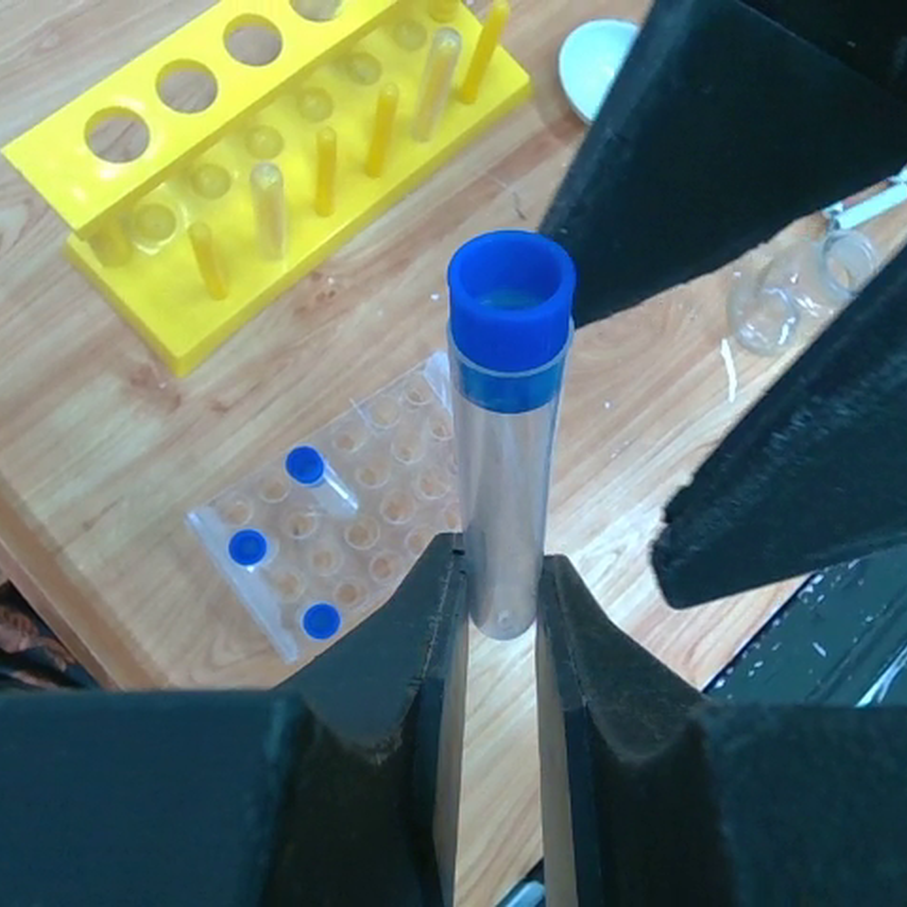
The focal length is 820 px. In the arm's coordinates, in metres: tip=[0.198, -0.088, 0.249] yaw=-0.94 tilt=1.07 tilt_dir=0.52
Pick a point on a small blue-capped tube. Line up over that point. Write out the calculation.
Small blue-capped tube: pixel (307, 463)
Going straight down, the gripper lands at: (503, 563)
Error right in the image ≈ -0.043 m
Error up in the image ≈ 0.045 m
Image right, in the arm's axes = (cos(yaw), sin(yaw)) = (cos(-0.94), sin(-0.94)) = (0.590, -0.808)
Image up, in the arm's axes = (-sin(yaw), cos(yaw)) = (0.808, 0.590)
Move = error right * image right + error up * image up = -0.043 * (0.590, -0.808) + 0.045 * (0.808, 0.590) = (0.011, 0.061) m
New position = tip + move = (0.198, -0.088) + (0.011, 0.061) = (0.209, -0.027) m
Length of the move = sqrt(0.011^2 + 0.061^2) = 0.062 m
Lined up already (within 0.02 m)? 0.062 >= 0.02, so no
